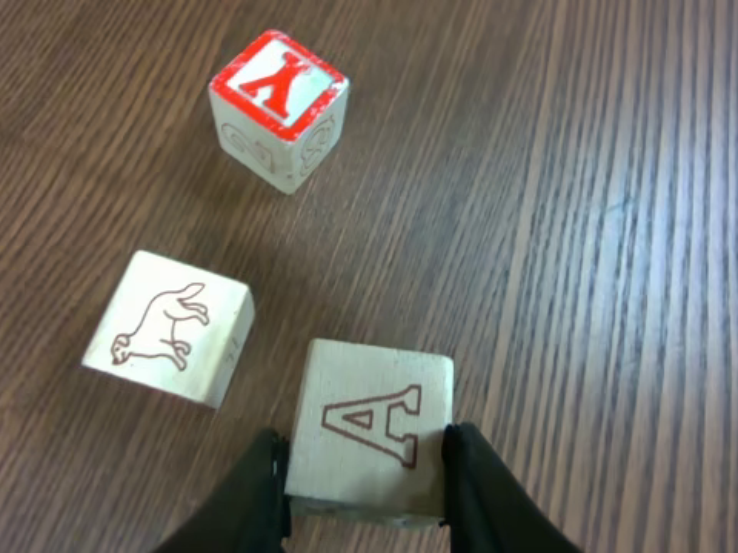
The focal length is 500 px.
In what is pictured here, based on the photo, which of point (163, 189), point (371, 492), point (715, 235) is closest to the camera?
point (371, 492)

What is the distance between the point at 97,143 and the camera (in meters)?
0.161

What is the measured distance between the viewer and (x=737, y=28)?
0.742ft

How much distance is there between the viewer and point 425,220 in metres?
0.170

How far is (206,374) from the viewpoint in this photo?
0.116 meters

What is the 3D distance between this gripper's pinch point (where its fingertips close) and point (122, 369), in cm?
6.0

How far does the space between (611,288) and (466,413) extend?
70 millimetres

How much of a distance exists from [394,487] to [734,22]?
0.264m

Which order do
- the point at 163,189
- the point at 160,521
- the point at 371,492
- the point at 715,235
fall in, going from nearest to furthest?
the point at 371,492 < the point at 160,521 < the point at 163,189 < the point at 715,235

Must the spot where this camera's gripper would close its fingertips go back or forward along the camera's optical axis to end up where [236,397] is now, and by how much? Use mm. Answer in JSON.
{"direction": "forward", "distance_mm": 48}

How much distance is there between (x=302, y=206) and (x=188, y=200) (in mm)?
36

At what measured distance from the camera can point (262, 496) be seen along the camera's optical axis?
0.073 metres

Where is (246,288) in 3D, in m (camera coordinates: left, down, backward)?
(0.030, 0.003, -0.124)

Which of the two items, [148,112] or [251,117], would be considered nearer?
[251,117]

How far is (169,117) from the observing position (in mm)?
168

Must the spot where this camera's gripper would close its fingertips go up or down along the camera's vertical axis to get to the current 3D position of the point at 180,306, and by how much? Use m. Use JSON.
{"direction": "up", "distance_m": 0.027}

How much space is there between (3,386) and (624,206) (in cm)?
20.9

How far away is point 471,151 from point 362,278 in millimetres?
65

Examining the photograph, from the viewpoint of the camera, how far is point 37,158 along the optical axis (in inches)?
6.17

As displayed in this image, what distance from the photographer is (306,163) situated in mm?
159

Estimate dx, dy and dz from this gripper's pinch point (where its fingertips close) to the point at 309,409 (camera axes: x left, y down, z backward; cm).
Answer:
(1.1, -0.8, -0.1)

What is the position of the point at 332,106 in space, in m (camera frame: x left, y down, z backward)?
(0.011, -0.050, -0.148)

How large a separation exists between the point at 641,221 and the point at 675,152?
0.038m

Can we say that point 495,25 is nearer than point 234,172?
No

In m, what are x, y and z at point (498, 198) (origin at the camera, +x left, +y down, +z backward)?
(-0.046, -0.028, -0.178)

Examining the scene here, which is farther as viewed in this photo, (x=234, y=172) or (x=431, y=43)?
(x=431, y=43)

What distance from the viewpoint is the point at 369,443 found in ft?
0.306
